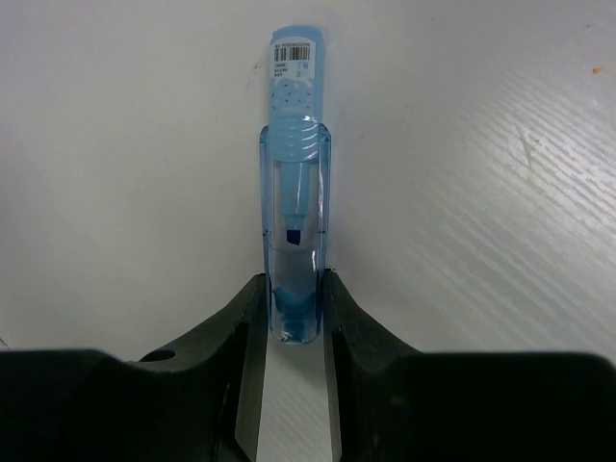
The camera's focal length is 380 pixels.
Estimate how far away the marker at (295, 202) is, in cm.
14.2
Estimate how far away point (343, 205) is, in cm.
14.7
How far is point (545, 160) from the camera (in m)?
0.129
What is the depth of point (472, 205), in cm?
13.5
